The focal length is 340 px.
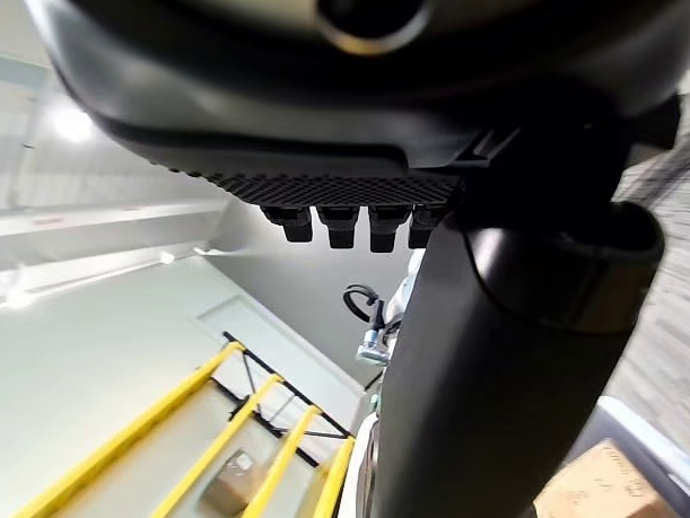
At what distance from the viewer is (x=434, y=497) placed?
8.2cm

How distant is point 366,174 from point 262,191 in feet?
0.10

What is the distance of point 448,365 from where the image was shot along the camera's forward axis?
0.221ft

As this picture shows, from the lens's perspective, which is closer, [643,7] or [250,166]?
[643,7]

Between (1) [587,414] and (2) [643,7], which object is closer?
(2) [643,7]

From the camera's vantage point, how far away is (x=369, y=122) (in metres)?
0.06

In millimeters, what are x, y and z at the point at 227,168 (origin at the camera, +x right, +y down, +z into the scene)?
(-22, -17, 68)

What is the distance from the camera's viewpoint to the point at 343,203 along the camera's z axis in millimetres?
100

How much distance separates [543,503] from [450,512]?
686 mm

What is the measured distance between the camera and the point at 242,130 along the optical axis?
0.198ft

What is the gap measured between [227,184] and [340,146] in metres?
0.03

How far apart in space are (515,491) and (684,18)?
90mm

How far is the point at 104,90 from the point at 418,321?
0.07 metres

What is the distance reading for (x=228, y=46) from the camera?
0.05m

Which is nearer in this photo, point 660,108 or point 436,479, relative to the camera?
point 660,108

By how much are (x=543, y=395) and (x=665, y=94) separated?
5.4cm

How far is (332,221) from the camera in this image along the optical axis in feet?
0.43

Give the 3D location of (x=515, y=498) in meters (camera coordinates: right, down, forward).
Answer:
(0.039, 0.055, 0.076)

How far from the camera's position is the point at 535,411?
0.214ft

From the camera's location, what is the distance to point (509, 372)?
2.49 inches

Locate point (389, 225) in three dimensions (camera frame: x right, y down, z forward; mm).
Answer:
(18, -13, 138)
